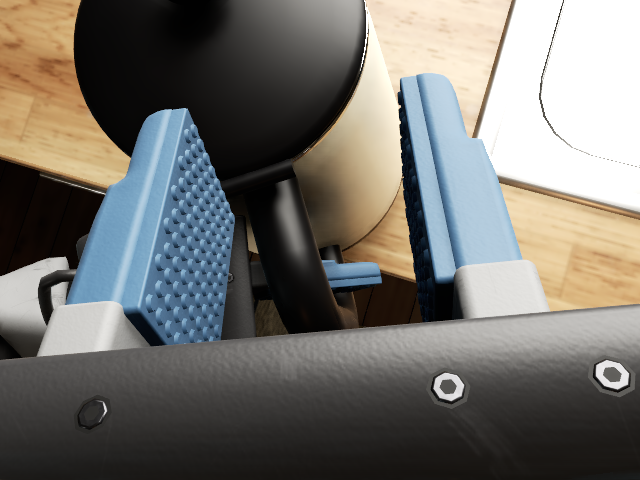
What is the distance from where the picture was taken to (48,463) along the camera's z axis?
64 mm

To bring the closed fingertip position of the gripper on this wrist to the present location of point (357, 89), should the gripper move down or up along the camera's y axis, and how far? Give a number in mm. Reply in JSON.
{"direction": "up", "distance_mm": 39}

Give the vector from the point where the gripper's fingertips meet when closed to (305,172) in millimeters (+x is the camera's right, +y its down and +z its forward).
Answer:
(-3, -8, 95)

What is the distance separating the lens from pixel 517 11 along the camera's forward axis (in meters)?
0.422

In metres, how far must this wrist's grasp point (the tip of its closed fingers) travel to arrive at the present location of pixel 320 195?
0.128

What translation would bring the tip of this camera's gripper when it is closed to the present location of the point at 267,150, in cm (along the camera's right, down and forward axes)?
(-1.6, -1.3, 7.2)

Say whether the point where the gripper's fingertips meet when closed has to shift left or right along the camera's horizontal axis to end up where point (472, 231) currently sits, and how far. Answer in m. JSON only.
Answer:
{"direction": "right", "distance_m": 0.027}

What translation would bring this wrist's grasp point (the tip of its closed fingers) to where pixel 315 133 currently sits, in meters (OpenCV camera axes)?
(0.002, -0.020, 0.072)

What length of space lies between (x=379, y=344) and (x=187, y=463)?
2.6cm

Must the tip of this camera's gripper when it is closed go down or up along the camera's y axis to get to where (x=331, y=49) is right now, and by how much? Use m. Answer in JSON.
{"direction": "up", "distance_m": 0.051}

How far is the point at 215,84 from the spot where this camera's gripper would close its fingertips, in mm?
89

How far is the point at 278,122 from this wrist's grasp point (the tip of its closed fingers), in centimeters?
7.5

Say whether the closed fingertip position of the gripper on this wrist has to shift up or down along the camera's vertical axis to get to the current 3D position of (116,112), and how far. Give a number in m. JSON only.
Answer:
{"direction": "up", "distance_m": 0.029}

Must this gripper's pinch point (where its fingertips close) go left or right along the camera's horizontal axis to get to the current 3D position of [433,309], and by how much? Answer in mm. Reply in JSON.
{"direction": "right", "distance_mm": 22}

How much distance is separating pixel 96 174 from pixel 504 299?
444 millimetres

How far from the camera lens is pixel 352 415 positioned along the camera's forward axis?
62 mm

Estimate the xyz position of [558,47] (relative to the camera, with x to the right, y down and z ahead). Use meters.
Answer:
(0.258, -0.209, 0.588)

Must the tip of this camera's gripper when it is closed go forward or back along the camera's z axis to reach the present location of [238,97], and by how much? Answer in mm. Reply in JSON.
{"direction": "forward", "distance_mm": 71}

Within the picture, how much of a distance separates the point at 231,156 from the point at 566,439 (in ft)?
0.543

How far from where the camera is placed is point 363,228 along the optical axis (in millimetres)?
359
